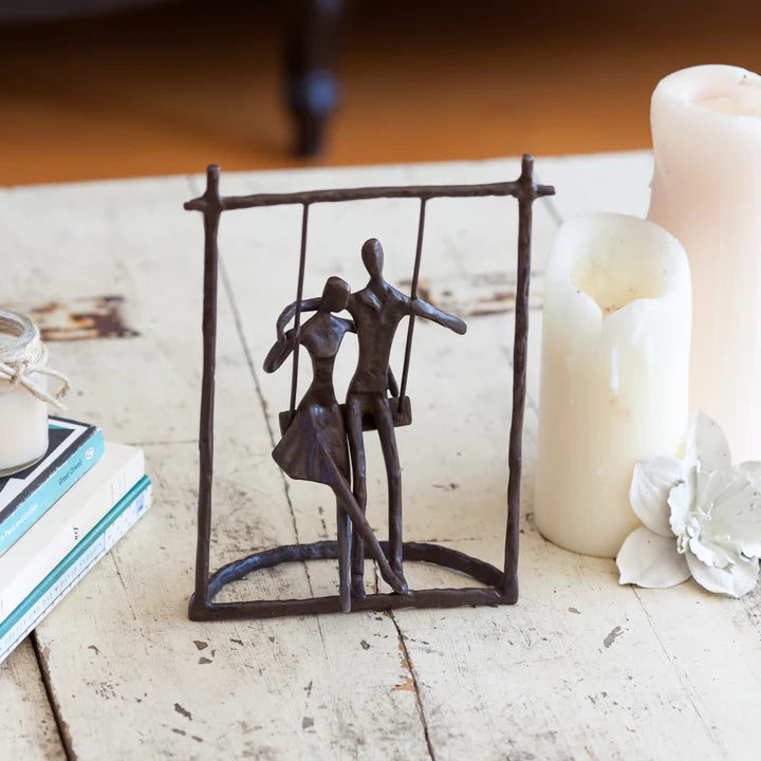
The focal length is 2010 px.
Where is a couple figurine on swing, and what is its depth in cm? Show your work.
Position in the image: (366, 409)
Edges: (350, 609), (363, 247)
Size in pixels = sqrt((363 - 350)^2 + (609 - 247)^2) = 362 px
True size: about 16.5 cm
Distance = focal length * true size / size in pixels = 2010 * 16.5 / 362 = 91.6 cm
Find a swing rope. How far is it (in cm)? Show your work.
Position in the image: (298, 313)
Edges: (292, 419), (307, 203)
Size in pixels = sqrt((307 - 292)^2 + (419 - 203)^2) = 217 px
True size: about 9.5 cm
Distance = focal length * true size / size in pixels = 2010 * 9.5 / 217 = 88.0 cm
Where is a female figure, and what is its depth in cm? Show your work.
Position in the image: (325, 429)
Edges: (328, 280), (350, 607)
Size in pixels = sqrt((350 - 328)^2 + (607 - 280)^2) = 328 px
True size: about 14.9 cm
Distance = focal length * true size / size in pixels = 2010 * 14.9 / 328 = 91.3 cm
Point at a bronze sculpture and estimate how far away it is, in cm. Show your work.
Position in the image: (397, 409)
Edges: (337, 609), (378, 187)
Size in pixels = sqrt((378 - 337)^2 + (609 - 187)^2) = 424 px
True size: about 19.9 cm
Distance = focal length * true size / size in pixels = 2010 * 19.9 / 424 = 94.3 cm
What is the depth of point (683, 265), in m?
0.963
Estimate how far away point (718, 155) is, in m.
0.963
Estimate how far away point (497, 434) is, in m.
1.103
